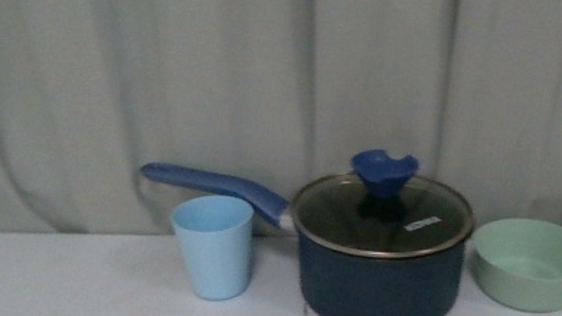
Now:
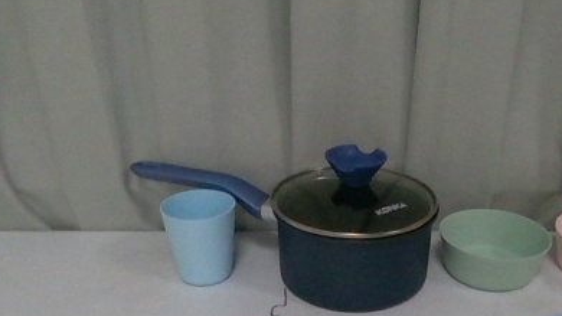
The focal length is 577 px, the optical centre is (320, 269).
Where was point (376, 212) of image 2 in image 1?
[406, 228]
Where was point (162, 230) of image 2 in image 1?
[174, 235]
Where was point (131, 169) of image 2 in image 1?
[142, 172]
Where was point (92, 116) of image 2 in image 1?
[100, 115]
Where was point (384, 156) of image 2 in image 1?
[415, 164]
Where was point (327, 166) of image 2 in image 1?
[353, 171]
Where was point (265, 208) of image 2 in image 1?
[285, 217]
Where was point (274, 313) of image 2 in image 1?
out of view
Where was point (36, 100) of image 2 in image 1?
[40, 97]
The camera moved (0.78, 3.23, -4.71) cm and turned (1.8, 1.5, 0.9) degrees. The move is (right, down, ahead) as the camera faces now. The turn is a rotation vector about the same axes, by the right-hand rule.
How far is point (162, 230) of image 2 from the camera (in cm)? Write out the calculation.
In image 1: (174, 235)
Lens distortion: small
Without the rotation = (174, 235) rotated by (-1.8, -1.5, -0.9) degrees = (158, 255)
Disparity in y = 255 - 230 = 25 px
Pixels from centre = 255 - 269 = -14 px
Depth = (focal length * move down - pixels from centre * move ahead) / disparity = (577 * 3.23 - (-14) * (-4.71)) / 25 = (1863.71 - 65.94) / 25 = 1797.77 / 25 = 71.9 cm
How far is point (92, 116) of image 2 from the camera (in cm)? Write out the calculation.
In image 1: (100, 115)
Lens distortion: small
Without the rotation = (100, 115) rotated by (-1.8, -1.5, -0.9) degrees = (82, 136)
Disparity in y = 136 - 116 = 20 px
Pixels from centre = 136 - 269 = -133 px
Depth = (focal length * move down - pixels from centre * move ahead) / disparity = (577 * 3.23 - (-133) * (-4.71)) / 20 = (1863.71 - 626.43) / 20 = 1237.28 / 20 = 61.9 cm
